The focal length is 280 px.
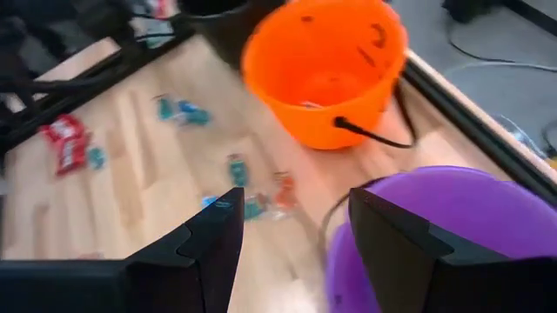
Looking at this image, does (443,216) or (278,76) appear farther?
(278,76)

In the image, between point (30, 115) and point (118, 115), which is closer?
point (118, 115)

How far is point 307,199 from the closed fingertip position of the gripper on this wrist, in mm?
278

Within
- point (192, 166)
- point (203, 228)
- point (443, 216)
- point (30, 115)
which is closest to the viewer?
point (203, 228)

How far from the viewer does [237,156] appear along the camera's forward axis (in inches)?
17.40

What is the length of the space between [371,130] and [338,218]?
0.396 ft

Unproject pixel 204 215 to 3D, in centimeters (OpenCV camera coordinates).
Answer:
(-2.1, 1.7, 8.0)

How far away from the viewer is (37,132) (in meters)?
0.609

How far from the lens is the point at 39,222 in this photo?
49.7cm

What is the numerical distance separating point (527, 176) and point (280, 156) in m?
0.295

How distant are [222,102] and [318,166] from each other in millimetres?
215

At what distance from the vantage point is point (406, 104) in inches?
15.72

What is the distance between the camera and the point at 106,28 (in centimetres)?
50.6

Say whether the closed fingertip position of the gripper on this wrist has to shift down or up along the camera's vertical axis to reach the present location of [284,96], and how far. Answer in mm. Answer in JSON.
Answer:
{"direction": "up", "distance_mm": 104}

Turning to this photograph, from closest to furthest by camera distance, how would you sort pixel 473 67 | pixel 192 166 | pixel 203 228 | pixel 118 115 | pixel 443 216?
pixel 203 228, pixel 443 216, pixel 192 166, pixel 118 115, pixel 473 67

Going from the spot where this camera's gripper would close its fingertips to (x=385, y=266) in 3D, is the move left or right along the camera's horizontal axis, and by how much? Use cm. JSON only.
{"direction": "right", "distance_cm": 2.1}

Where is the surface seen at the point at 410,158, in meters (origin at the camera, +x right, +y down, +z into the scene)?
(0.173, 0.006, 0.367)

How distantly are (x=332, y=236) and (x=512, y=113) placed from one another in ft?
4.075

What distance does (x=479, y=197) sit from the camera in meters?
0.229

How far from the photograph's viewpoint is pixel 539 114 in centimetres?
112.9

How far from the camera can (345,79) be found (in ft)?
1.416

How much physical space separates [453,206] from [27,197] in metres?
0.695

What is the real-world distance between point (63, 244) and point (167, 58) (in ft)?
1.295

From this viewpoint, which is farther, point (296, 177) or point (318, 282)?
point (296, 177)

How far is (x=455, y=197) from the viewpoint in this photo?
9.68 inches

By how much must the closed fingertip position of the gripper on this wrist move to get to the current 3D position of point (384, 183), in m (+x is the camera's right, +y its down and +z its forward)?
(0.077, 0.005, 0.122)

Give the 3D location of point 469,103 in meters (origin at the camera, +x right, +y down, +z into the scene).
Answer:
(0.253, -0.067, 0.369)
